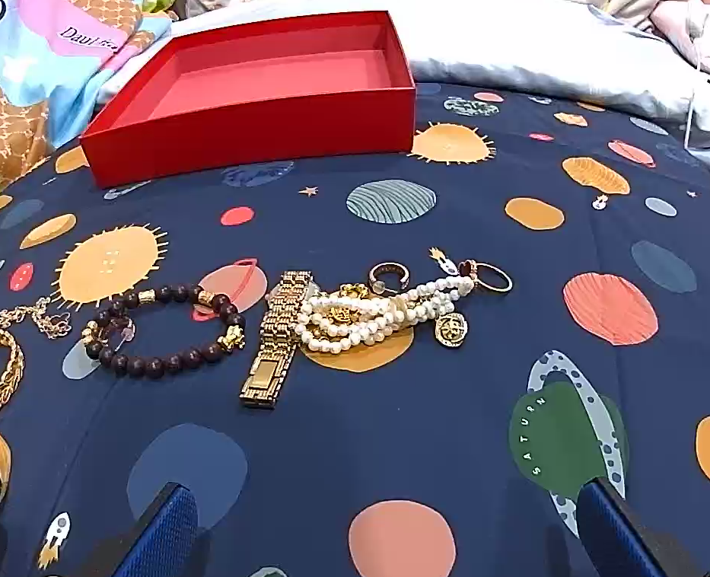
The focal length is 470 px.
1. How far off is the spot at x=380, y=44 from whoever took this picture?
47.5 cm
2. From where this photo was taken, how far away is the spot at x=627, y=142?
37.0 cm
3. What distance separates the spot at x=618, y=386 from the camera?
15.4 cm
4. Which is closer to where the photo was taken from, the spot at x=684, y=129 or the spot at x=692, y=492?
the spot at x=692, y=492
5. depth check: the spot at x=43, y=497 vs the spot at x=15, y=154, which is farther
the spot at x=15, y=154
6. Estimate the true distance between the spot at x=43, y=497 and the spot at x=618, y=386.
21.6 cm
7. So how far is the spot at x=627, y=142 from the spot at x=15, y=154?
62.1 cm
